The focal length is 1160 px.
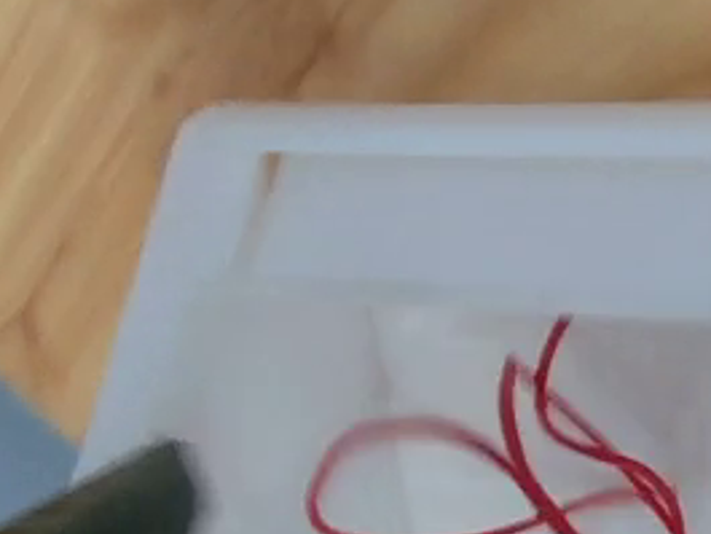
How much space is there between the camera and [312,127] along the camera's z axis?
7.55 inches

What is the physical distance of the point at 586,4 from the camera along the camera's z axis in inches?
6.73

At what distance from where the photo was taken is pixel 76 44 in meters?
0.210

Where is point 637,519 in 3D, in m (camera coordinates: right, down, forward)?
(0.051, 0.045, 0.203)

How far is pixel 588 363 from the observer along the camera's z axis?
0.640 feet

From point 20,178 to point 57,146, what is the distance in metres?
0.012

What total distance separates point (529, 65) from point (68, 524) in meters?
0.101

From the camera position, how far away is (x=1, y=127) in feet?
0.738

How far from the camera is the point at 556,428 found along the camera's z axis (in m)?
0.201

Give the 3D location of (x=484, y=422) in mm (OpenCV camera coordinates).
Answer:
(23, 28, 206)

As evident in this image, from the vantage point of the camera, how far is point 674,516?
0.199 meters

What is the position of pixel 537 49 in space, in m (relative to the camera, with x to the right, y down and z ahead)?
(0.028, -0.033, 0.177)

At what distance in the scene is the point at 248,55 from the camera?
19.8 cm

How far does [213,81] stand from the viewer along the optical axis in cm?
20.2
